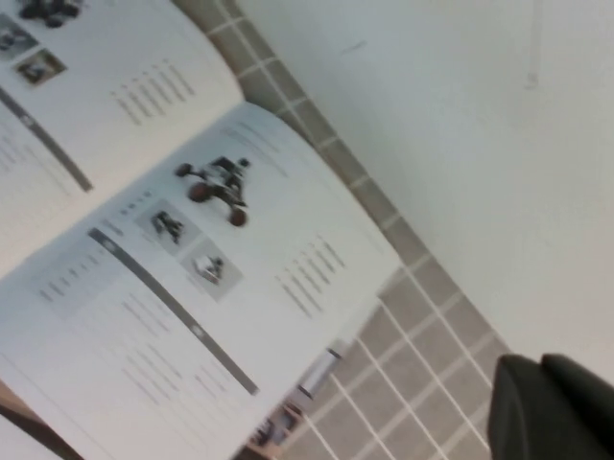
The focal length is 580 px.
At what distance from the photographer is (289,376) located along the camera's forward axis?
45.4 cm

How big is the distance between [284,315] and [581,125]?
250 millimetres

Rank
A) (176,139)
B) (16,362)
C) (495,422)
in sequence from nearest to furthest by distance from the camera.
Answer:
1. (495,422)
2. (16,362)
3. (176,139)

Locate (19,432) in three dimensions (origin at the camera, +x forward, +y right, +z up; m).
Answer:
(0.377, -0.183, -0.123)

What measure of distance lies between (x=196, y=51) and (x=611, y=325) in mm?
400

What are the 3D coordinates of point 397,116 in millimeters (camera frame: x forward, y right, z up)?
(482, 77, 104)

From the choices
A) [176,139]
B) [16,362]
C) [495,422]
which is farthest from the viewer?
[176,139]

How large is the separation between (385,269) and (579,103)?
21.8cm

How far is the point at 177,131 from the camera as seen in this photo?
47.0 centimetres

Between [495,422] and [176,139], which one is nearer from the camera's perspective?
[495,422]

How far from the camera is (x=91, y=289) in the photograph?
40.6 cm

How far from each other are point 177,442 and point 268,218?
184mm

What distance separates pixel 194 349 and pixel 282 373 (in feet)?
0.239

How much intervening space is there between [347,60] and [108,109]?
196mm

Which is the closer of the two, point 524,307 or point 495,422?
point 495,422

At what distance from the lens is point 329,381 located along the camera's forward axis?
0.479 m

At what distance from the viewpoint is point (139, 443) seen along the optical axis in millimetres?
397

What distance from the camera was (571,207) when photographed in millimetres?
414

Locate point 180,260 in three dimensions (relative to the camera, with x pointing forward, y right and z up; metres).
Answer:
(0.435, -0.093, -0.013)

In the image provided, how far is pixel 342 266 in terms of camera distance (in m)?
0.499

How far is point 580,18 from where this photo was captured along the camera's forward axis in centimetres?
32.3

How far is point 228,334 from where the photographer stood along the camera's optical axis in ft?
1.437

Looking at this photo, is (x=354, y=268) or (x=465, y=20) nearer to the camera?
(x=465, y=20)
